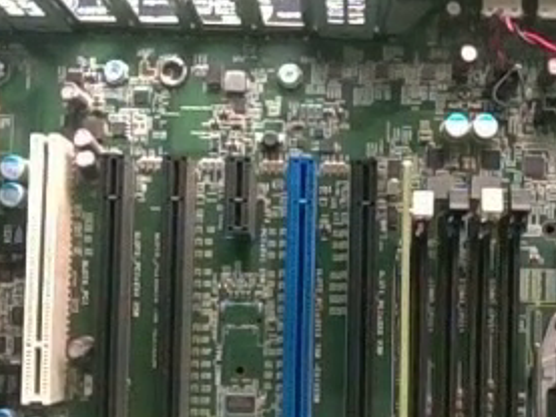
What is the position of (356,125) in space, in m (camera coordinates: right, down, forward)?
(0.027, -0.028, 0.271)

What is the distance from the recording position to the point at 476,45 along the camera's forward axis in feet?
0.89

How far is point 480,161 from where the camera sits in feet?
0.87

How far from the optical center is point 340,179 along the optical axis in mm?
268

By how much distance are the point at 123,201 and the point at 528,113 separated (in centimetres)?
13.8

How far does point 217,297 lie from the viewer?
10.50 inches

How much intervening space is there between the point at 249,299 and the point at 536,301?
9.6 cm

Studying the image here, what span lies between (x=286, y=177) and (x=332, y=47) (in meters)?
0.05

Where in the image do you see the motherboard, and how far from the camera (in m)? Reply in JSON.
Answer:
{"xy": [225, 399], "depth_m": 0.261}

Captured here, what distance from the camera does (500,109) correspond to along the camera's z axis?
0.872 ft

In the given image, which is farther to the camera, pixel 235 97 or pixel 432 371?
pixel 235 97

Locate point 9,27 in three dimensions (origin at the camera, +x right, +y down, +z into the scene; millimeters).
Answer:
(-89, -60, 281)

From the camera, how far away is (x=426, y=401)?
254 millimetres

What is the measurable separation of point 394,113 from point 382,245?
4.5 cm

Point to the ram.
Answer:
[408, 363]

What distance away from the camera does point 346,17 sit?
0.26 metres

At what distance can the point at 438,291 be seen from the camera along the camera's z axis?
0.26 m

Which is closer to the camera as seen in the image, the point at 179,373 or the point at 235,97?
the point at 179,373
